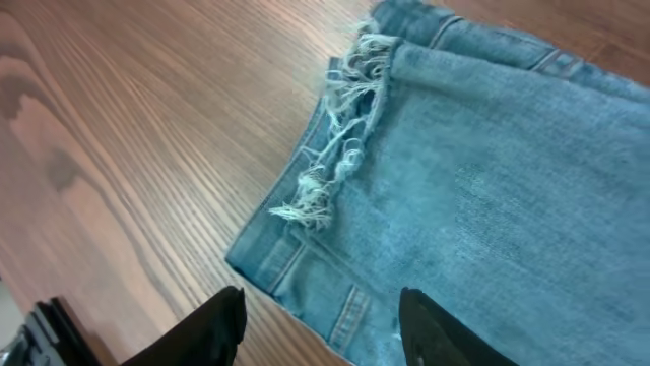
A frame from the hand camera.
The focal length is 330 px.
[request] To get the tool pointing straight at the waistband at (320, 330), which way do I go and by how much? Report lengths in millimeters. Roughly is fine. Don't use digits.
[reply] left two millimetres / down one hundred eighteen millimetres
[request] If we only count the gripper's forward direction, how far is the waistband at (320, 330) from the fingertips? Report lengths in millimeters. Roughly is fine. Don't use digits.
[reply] ninety-three millimetres
